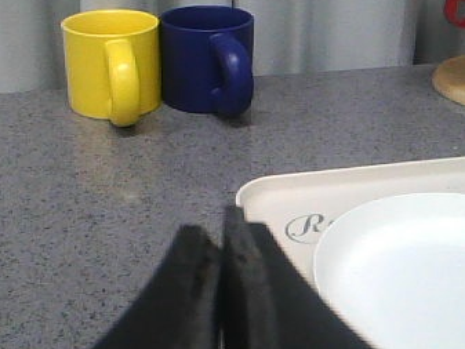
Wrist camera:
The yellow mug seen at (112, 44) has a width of 8 centimetres.
